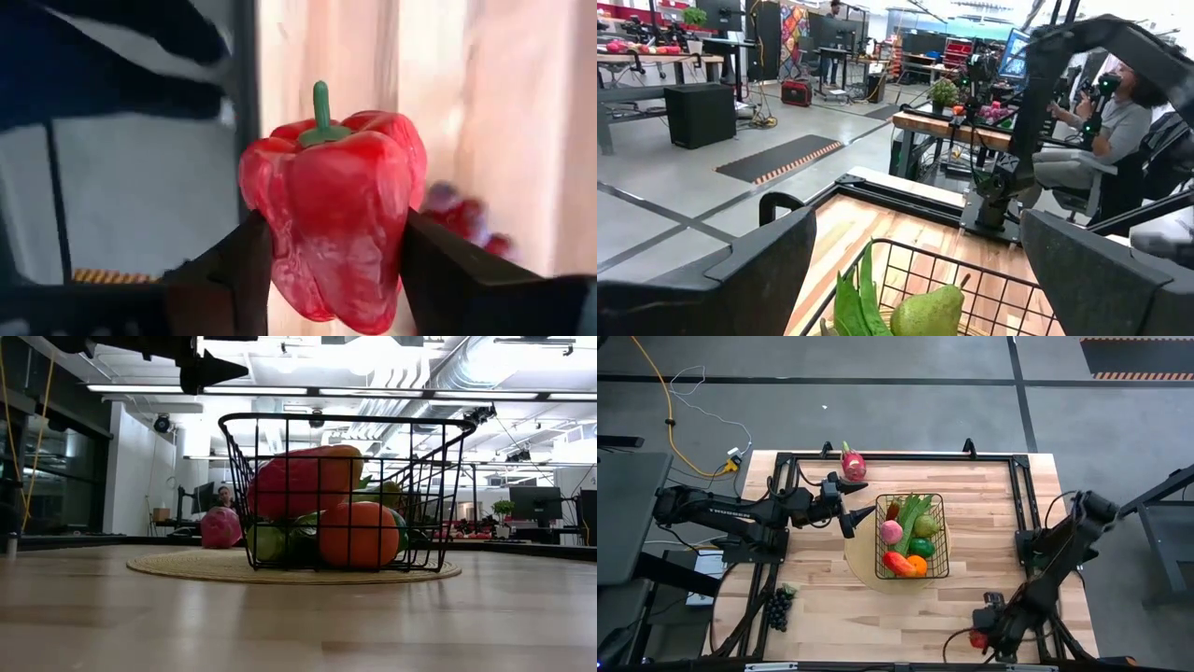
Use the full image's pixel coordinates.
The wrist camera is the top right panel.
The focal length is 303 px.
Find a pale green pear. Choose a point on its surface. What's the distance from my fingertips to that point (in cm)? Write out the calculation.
Where the fingertips would meet: pixel (925, 222), depth ≈ 11.0 cm
Pale green pear: pixel (928, 310), depth ≈ 33.4 cm
Ahead = object depth - fingertip depth = 33.4 - 11.0 = 22.4 cm
Right of the fingertips ≈ 2.5 cm
Down from the fingertips ≈ 13.7 cm
Distance = √(ahead² + right² + down²) = √(22.4² + 2.5² + 13.7²) = 26.4 cm
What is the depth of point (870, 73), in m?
5.475
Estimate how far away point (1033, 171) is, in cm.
59.5
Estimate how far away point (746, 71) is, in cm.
406.3
